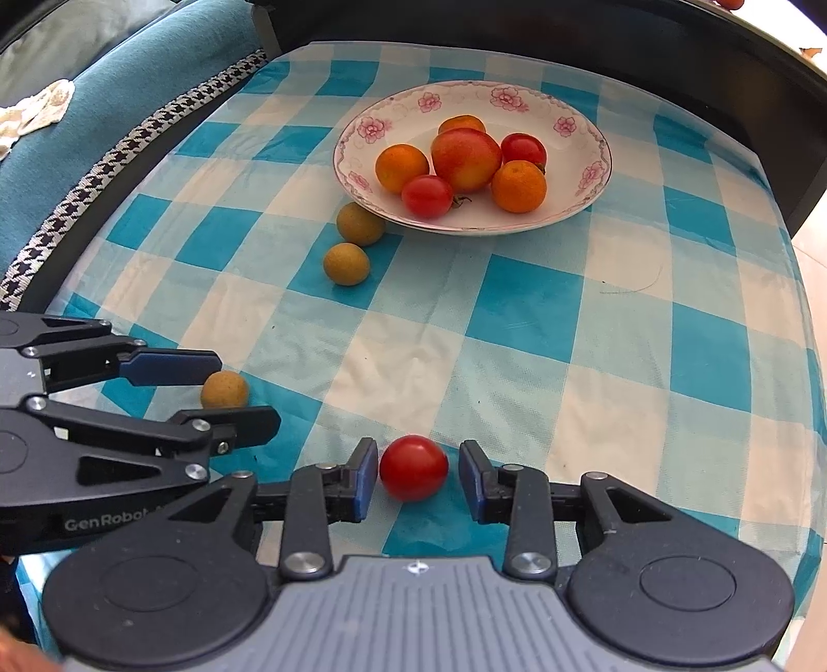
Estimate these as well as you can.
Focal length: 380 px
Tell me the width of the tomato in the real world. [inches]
1.0 inches wide.
